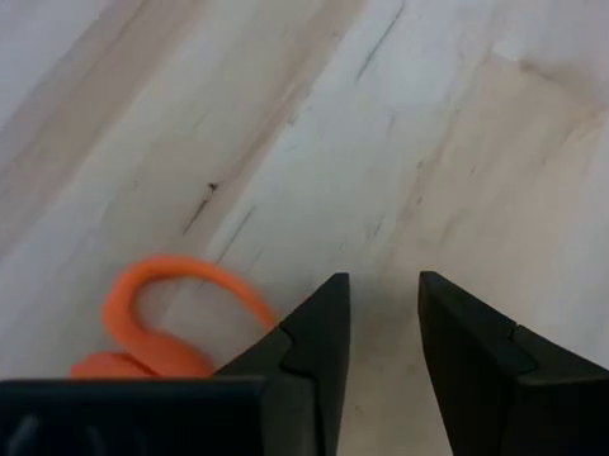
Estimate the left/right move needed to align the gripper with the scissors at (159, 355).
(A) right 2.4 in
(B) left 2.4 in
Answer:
B
